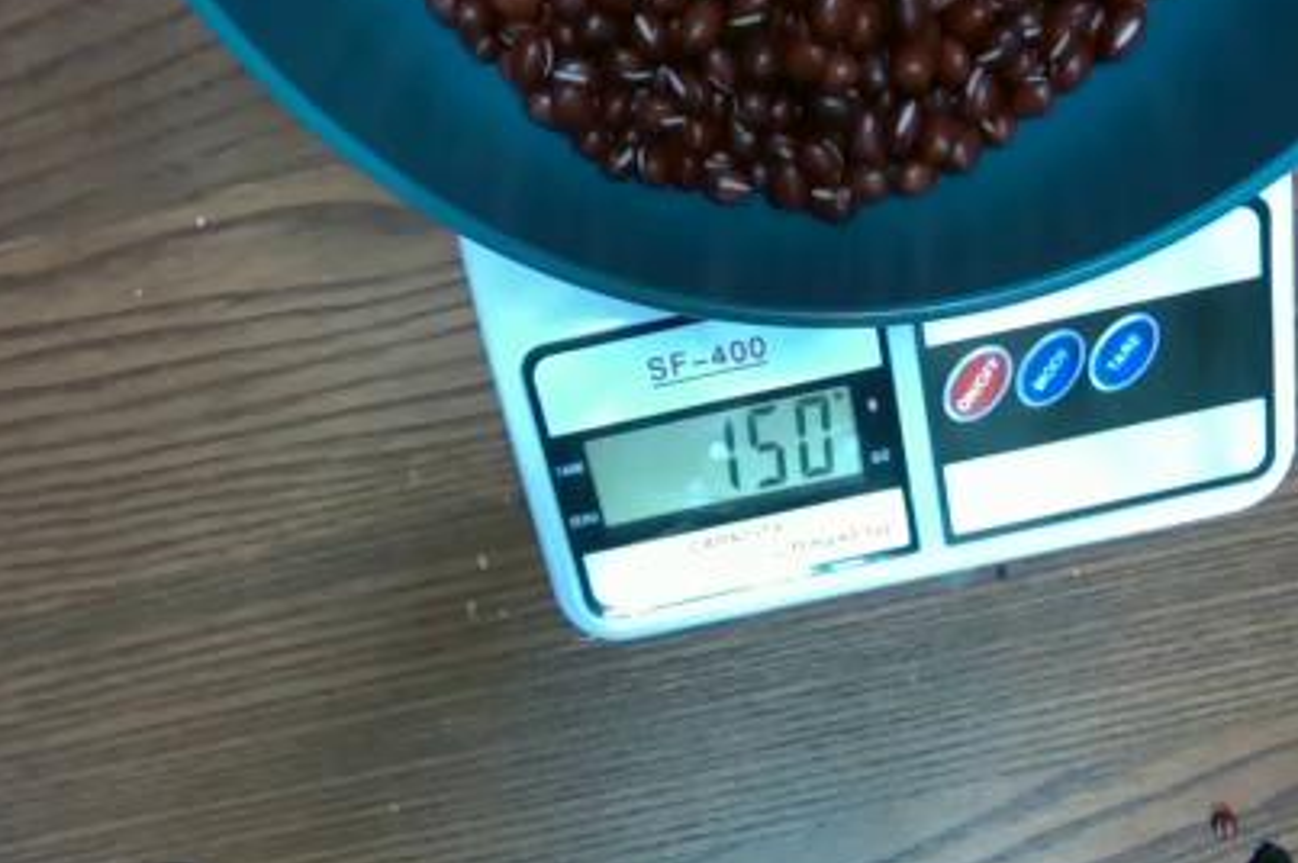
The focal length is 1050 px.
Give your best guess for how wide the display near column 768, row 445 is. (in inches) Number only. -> 0.7
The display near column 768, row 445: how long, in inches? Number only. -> 2.1
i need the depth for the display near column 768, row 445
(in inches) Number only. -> 8.1
